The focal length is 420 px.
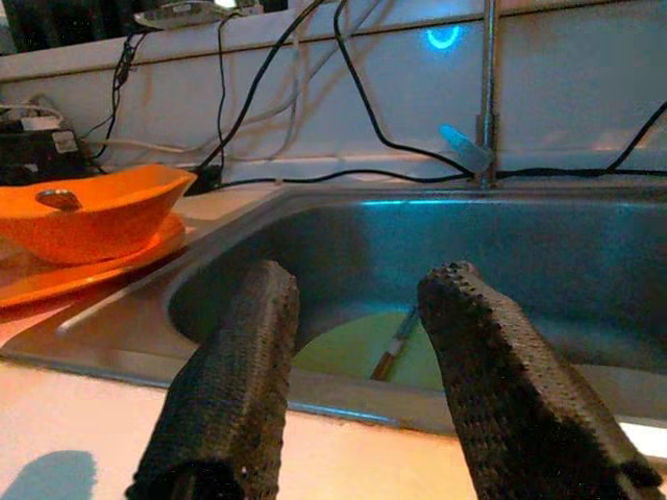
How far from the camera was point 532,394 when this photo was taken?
61 mm

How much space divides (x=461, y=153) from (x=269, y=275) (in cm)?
44.1

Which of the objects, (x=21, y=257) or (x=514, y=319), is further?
(x=21, y=257)

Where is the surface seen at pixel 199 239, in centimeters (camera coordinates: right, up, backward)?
(-12.9, 0.6, -40.4)

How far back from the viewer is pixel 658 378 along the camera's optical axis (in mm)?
376

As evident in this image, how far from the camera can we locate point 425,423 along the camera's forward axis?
0.143 metres

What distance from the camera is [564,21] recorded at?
460 mm

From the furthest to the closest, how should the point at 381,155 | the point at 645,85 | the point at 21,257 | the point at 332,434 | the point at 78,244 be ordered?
the point at 381,155 > the point at 645,85 > the point at 21,257 > the point at 78,244 > the point at 332,434

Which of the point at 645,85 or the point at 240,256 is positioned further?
the point at 645,85

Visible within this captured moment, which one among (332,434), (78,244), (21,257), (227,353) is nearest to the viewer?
(227,353)

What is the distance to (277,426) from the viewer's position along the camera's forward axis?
0.069 meters

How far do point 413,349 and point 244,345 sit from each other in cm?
43.2

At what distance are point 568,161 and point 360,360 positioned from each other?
0.354 meters

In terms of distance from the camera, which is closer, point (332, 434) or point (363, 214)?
point (332, 434)

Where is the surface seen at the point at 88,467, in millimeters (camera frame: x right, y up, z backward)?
(-86, -78, -147)

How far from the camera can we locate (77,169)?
0.718 metres

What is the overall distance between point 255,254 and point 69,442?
0.283m

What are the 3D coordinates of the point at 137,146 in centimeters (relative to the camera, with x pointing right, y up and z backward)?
(-33.5, 17.0, -71.3)

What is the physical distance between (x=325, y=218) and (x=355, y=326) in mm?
140

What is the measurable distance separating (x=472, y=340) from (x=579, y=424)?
0.070ft

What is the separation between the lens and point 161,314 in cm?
26.0

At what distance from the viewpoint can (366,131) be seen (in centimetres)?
58.5

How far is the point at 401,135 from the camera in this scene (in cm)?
56.1
